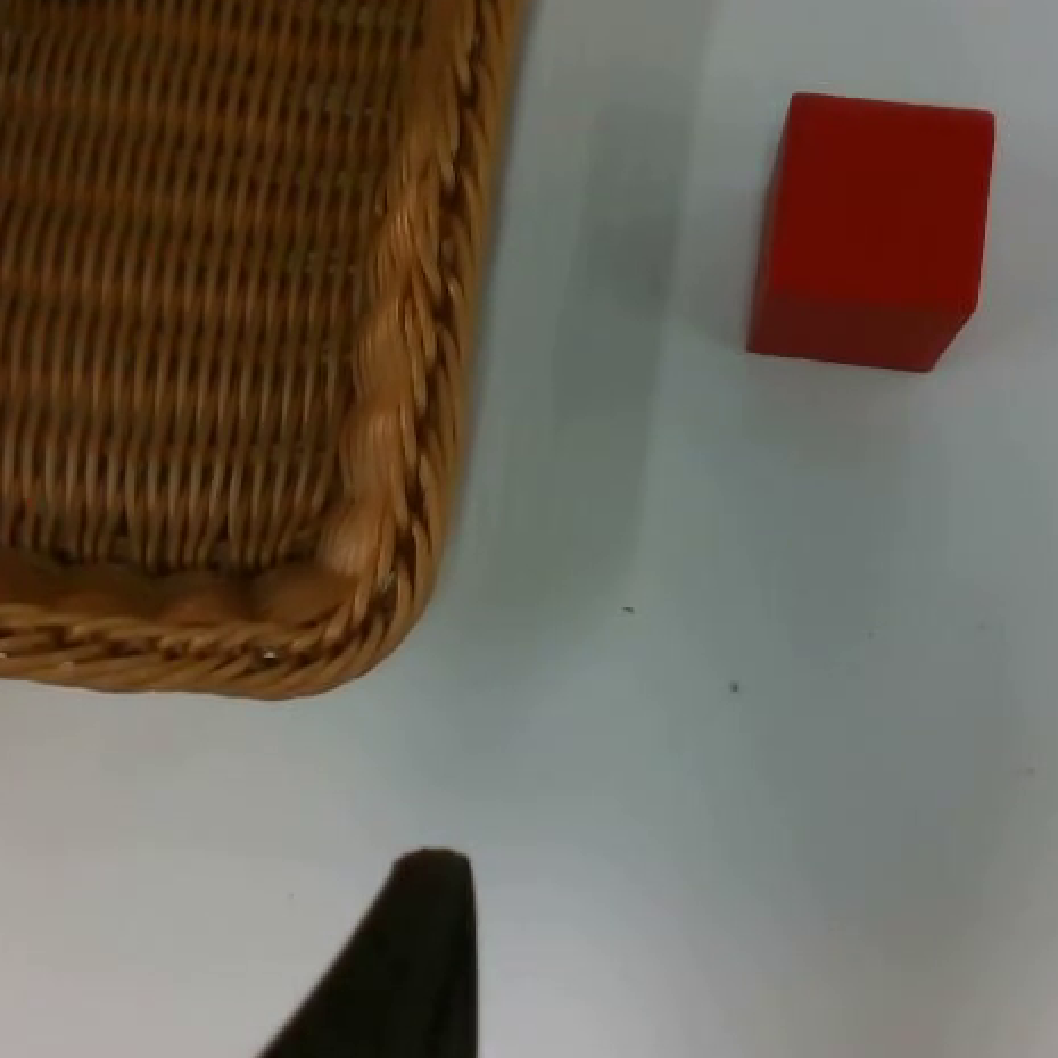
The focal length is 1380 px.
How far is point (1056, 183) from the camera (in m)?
0.384
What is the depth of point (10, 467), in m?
0.374
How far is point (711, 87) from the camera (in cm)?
39.6
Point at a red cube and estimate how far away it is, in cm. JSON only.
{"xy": [872, 228], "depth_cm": 33.2}
